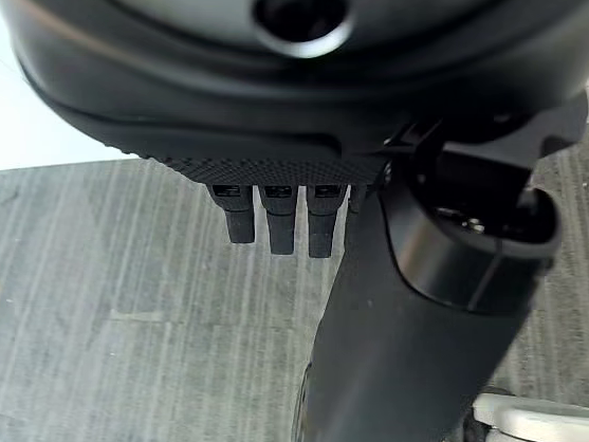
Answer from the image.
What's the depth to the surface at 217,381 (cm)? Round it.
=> Close to 51 cm.
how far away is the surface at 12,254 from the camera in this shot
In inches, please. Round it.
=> Somewhere near 27 in.
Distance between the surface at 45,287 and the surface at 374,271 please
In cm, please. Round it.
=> 76 cm or so.
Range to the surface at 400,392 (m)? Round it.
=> Looks like 0.07 m.
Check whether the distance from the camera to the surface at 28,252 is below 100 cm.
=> yes
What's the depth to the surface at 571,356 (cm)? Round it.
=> 43 cm.
